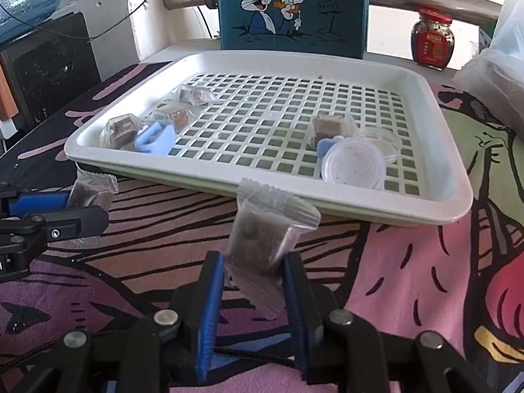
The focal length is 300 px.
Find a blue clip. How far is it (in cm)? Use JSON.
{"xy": [157, 138], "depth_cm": 22.8}
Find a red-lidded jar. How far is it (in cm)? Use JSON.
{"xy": [430, 36], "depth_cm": 40.7}
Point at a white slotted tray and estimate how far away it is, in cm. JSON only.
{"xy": [252, 136], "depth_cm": 25.8}
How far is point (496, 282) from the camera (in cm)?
13.6
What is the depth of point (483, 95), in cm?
30.5
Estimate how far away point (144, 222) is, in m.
0.203
